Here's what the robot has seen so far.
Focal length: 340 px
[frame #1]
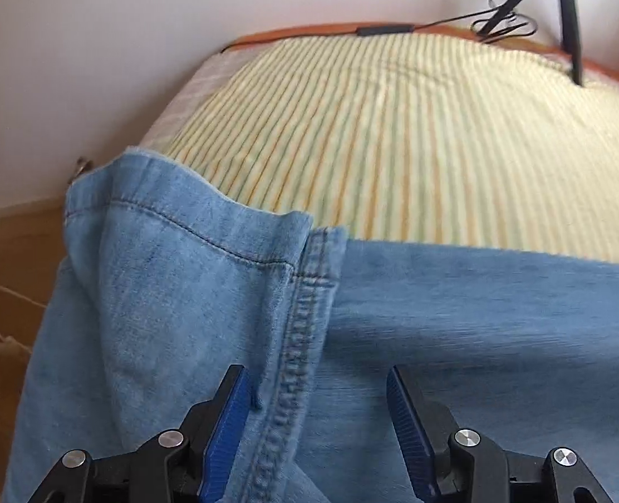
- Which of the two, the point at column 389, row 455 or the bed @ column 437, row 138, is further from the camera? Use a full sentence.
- When the point at column 389, row 455 and the bed @ column 437, row 138 are compared by camera distance, the farther is the bed @ column 437, row 138.
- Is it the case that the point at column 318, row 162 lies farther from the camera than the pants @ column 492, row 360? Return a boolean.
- True
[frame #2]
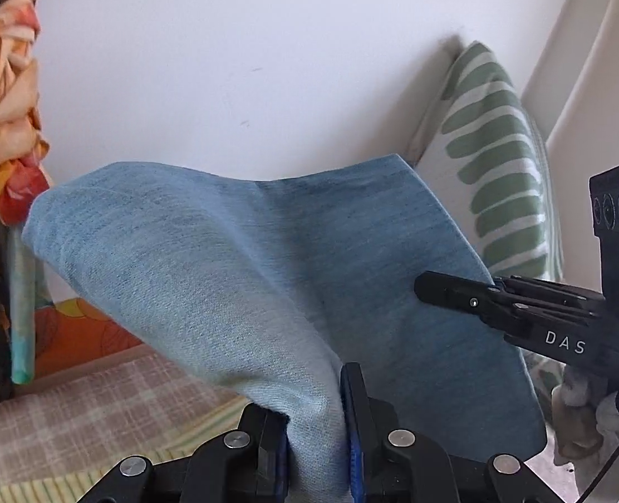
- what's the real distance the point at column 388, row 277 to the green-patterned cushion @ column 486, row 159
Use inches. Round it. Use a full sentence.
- The segment joining the point at column 388, row 277 and the green-patterned cushion @ column 486, row 159 has a length of 14 inches.
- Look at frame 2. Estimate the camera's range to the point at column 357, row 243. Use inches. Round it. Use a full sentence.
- From the lens, the point at column 357, row 243 is about 8 inches away.
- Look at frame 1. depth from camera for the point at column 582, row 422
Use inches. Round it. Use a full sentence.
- The depth of the point at column 582, row 422 is 4 inches.
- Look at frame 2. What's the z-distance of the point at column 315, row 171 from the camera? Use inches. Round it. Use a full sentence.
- Seen from the camera, the point at column 315, row 171 lies at a depth of 16 inches.
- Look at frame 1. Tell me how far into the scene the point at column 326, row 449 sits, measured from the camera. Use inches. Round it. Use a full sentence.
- The point at column 326, row 449 sits 5 inches from the camera.
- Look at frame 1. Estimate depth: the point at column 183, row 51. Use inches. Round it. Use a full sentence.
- In camera coordinates, the point at column 183, row 51 has a depth of 17 inches.
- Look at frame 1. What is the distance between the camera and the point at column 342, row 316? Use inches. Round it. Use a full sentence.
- The z-distance from the camera to the point at column 342, row 316 is 6 inches.
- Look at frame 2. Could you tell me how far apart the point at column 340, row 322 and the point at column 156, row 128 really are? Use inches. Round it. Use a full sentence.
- The Euclidean distance from the point at column 340, row 322 to the point at column 156, row 128 measures 8 inches.
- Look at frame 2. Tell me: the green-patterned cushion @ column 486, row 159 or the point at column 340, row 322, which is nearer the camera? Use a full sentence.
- The green-patterned cushion @ column 486, row 159 and the point at column 340, row 322 differ in depth, and the closer of them is the point at column 340, row 322.
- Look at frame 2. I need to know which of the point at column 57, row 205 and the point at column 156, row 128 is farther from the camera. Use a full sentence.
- Between the point at column 57, row 205 and the point at column 156, row 128, the one lying at greater depth is the point at column 156, row 128.
